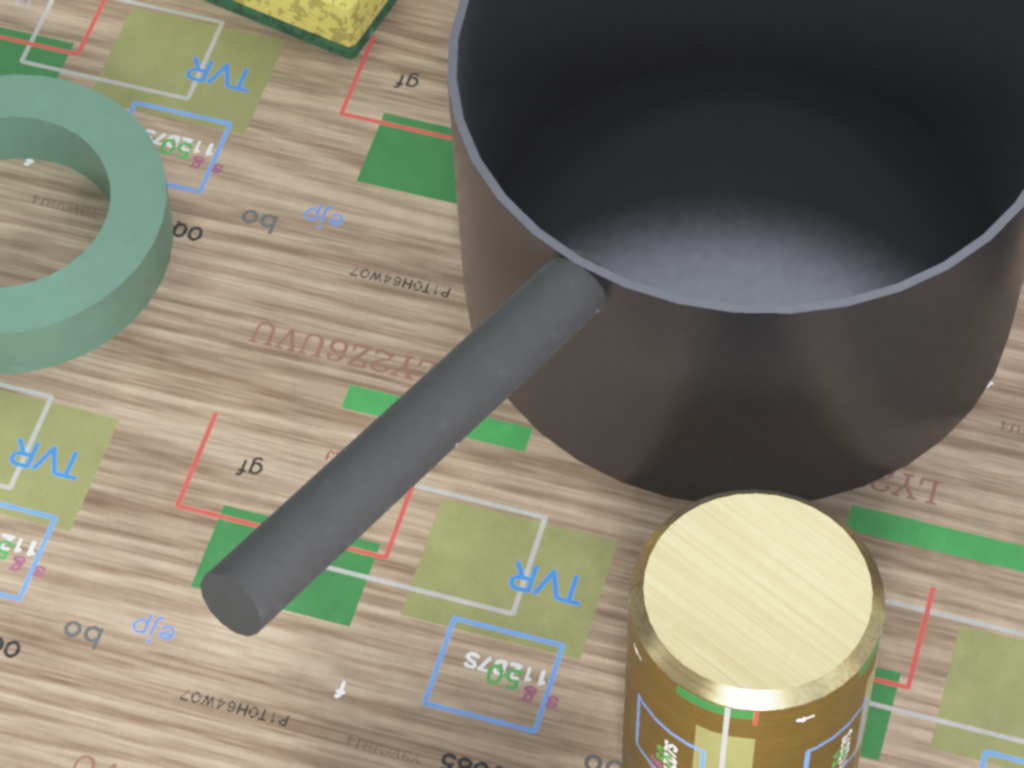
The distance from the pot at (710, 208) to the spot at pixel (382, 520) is 0.17 meters.
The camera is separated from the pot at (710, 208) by 1.11 meters.
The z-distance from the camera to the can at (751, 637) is 0.88 meters.
